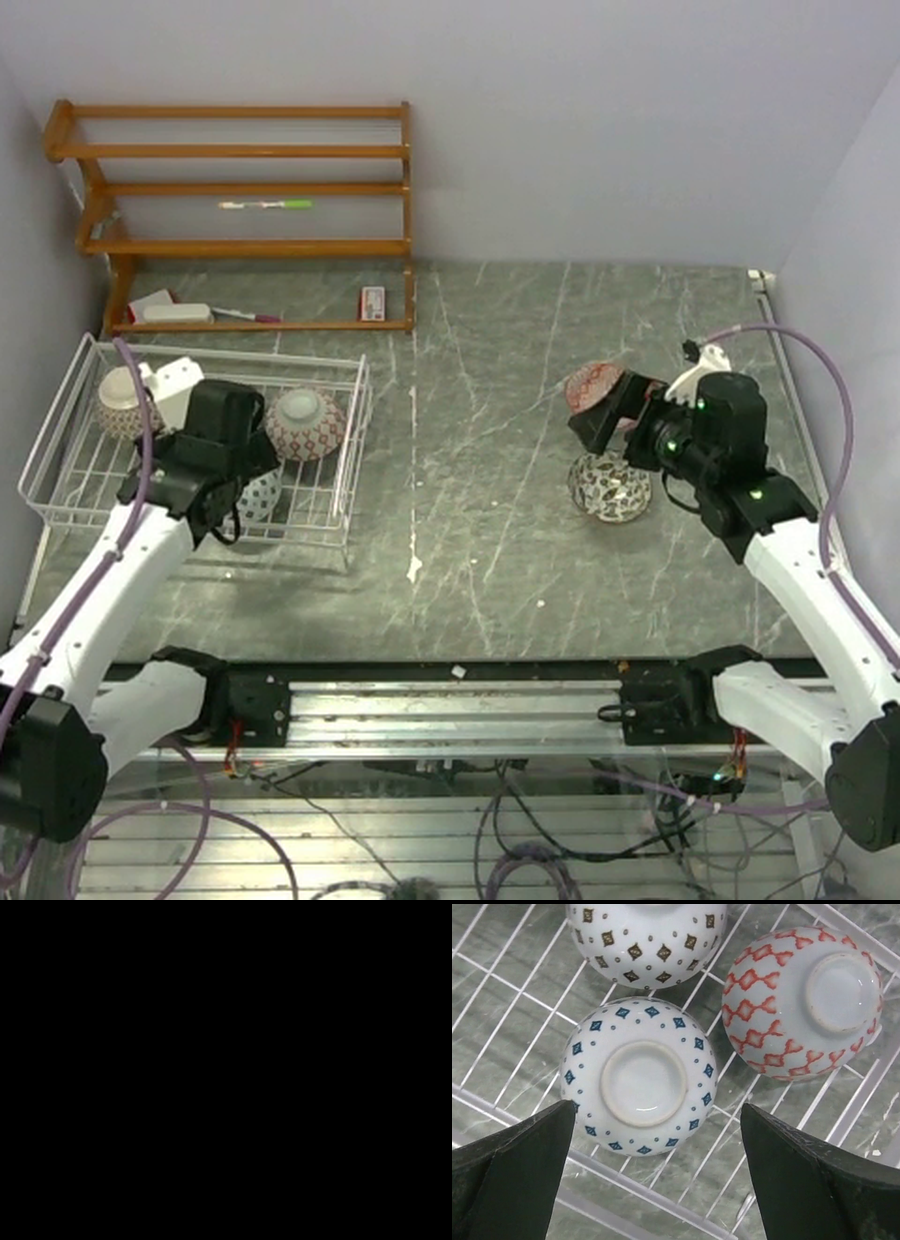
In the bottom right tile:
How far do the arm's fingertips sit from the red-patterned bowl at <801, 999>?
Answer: ~113 millimeters
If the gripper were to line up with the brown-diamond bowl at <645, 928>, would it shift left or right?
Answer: left
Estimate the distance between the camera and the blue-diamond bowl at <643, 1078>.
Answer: ~179 millimeters
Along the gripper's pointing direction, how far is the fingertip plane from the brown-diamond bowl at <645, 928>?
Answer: ~98 millimeters
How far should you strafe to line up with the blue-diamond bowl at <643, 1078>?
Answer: left by 11 millimeters
